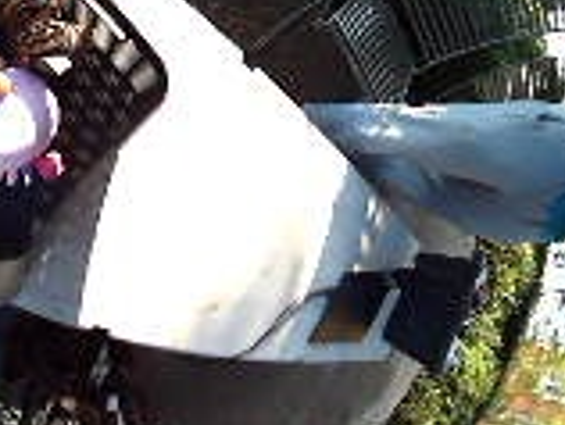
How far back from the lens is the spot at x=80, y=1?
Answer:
Roughly 21.6cm.
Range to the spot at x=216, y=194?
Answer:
Somewhere near 49.6cm.
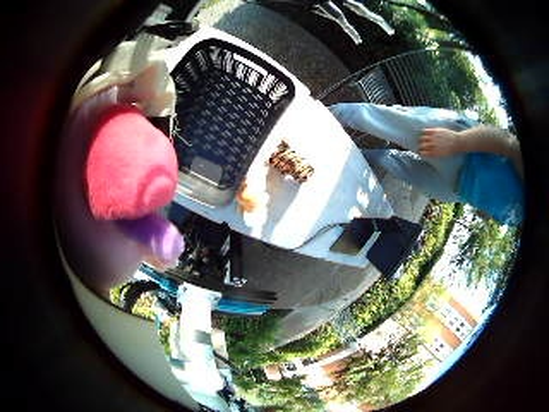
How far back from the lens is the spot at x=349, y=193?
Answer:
Roughly 60.8cm.
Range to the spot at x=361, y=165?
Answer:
Somewhere near 58.9cm.
